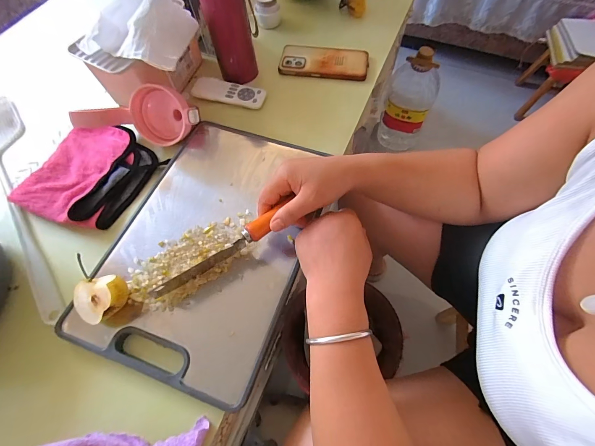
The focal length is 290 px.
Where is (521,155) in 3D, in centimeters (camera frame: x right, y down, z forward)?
(23.3, -7.0, 28.8)

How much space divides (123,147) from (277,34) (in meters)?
0.371

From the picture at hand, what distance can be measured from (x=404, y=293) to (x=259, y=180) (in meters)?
0.856

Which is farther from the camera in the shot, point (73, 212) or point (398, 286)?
point (398, 286)

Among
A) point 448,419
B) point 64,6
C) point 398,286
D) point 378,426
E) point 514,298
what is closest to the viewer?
point 378,426

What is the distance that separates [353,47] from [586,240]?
0.505 meters

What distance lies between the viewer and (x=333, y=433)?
0.238 metres

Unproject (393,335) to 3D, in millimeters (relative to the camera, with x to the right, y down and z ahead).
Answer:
(192, 223, 558)

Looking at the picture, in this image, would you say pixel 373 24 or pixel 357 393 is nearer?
pixel 357 393

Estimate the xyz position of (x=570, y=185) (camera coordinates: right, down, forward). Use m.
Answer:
(0.239, -0.033, 0.240)

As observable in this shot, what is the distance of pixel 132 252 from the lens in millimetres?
389

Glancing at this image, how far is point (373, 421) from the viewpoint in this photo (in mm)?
237

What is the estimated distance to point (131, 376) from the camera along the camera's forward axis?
0.336m

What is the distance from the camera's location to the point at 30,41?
24.53 inches

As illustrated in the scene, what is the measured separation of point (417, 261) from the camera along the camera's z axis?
0.478 meters

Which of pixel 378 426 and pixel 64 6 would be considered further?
pixel 64 6

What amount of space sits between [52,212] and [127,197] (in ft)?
0.317

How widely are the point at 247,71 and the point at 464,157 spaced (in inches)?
15.29

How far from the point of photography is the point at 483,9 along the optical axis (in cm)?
100.9

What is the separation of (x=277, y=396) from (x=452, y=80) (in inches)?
53.67

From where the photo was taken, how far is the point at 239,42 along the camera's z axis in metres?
0.475

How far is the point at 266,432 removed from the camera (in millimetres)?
669

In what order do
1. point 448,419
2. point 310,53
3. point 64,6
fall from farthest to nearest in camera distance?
point 64,6
point 310,53
point 448,419
